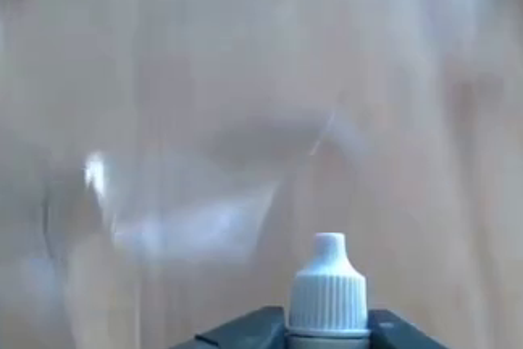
the white cap located at [330, 290] camera depth (mm): 98
wrist-cam gripper alignment to the white cap located at [330, 290] (mm): left: 1; up: 12
